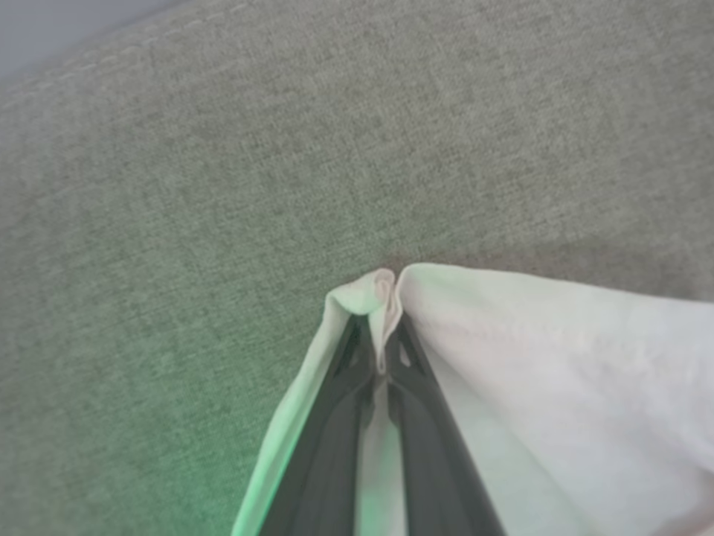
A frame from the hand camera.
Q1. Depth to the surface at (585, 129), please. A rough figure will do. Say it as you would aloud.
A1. ten centimetres

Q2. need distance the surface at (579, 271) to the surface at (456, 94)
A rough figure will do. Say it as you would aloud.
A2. six centimetres

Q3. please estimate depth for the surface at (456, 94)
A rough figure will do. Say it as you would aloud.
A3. ten centimetres

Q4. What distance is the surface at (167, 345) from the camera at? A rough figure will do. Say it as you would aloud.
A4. eleven centimetres

